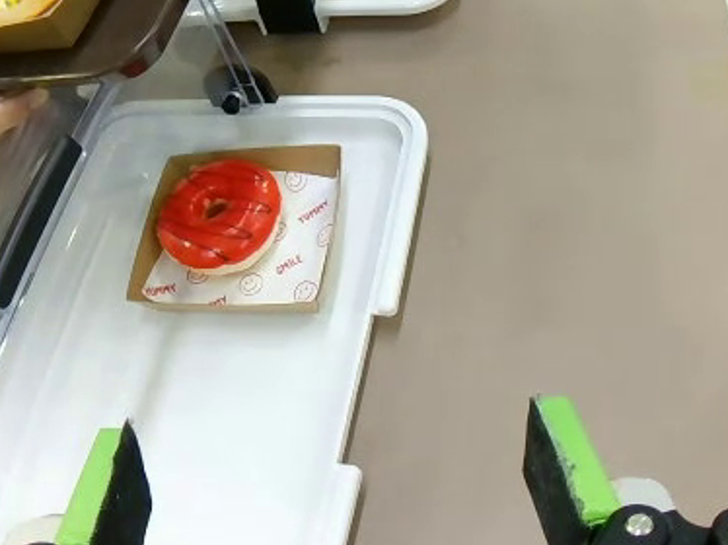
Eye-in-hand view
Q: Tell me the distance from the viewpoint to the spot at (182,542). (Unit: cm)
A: It's roughly 41.1 centimeters from the lens.
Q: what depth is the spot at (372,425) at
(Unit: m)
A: It's about 0.435 meters away.
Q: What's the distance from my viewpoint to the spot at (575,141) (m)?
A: The depth is 0.510 meters.
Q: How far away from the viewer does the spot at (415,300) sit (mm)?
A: Approximately 472 millimeters.
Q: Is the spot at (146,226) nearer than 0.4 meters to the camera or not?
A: No.
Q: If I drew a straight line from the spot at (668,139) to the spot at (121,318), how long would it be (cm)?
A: Roughly 43.2 centimeters.
